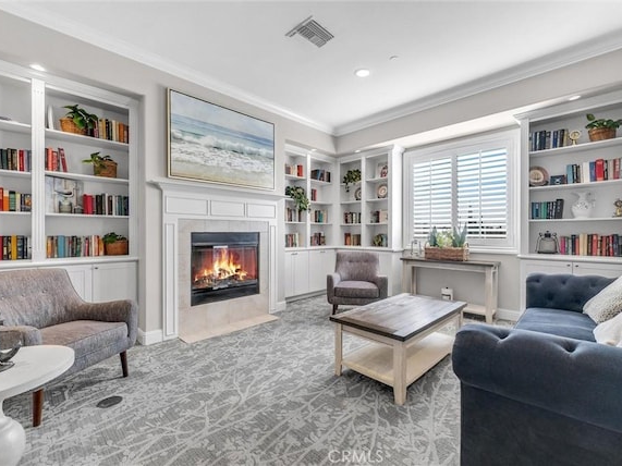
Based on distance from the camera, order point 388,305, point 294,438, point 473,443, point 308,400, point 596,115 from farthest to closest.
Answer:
point 596,115, point 388,305, point 308,400, point 294,438, point 473,443

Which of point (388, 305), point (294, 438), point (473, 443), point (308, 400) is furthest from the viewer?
point (388, 305)

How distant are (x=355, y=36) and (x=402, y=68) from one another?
80 centimetres

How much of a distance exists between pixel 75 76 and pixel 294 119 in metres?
2.70

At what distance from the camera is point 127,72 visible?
3.06m

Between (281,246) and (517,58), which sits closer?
(517,58)

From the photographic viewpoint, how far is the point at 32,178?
9.16ft

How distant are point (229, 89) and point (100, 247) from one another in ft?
7.85

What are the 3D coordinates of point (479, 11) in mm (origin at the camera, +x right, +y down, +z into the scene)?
(1397, -1832, 2434)

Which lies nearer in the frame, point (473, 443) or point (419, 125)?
point (473, 443)

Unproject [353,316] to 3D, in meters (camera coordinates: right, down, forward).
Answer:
(0.36, 0.70, 2.49)

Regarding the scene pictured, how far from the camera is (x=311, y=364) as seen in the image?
2678mm

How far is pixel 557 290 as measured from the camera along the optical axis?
2.66m

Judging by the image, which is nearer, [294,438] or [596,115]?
[294,438]

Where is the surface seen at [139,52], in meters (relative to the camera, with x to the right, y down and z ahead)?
(-1.74, -1.83, 3.07)

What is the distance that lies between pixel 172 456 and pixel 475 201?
177 inches

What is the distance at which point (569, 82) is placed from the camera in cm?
308

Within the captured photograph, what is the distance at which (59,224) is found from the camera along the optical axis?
3.14 metres

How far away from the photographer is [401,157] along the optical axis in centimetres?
513

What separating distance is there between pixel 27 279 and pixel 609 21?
5293 millimetres

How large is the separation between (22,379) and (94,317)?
3.83 ft

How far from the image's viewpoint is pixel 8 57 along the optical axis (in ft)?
8.27

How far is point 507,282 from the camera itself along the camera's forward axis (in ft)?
13.0
